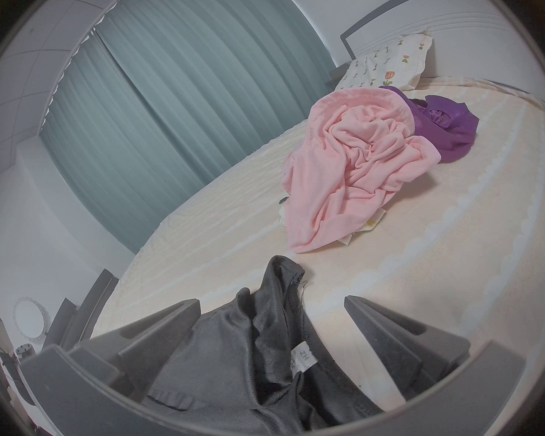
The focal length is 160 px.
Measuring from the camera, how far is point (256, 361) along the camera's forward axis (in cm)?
9.8

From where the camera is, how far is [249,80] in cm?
104.5

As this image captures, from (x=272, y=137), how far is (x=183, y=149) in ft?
2.71

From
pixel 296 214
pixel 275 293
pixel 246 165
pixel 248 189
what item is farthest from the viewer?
pixel 246 165

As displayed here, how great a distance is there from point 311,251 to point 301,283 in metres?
0.04

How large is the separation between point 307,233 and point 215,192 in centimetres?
66.1

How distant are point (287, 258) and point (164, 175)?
67.44 inches

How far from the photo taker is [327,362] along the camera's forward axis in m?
0.09

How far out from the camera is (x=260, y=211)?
1.052 feet

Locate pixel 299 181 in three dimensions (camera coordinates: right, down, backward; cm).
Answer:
(3.2, -4.4, -18.9)

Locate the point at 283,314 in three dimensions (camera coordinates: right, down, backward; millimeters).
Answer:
(9, 78, -117)

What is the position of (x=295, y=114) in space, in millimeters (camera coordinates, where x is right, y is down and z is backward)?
(205, -902, -1240)

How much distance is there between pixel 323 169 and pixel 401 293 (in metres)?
0.14

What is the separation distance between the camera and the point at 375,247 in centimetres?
13.7

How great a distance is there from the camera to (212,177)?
1.45 metres

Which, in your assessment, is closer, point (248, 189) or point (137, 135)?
point (248, 189)

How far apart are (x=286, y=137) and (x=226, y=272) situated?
796mm

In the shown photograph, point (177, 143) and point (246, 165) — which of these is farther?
point (177, 143)

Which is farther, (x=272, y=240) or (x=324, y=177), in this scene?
(x=272, y=240)

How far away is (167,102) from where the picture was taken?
1.03m

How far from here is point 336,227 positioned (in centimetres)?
14.6

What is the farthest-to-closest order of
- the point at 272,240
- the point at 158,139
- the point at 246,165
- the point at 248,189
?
the point at 158,139, the point at 246,165, the point at 248,189, the point at 272,240

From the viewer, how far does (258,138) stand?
131.1 cm
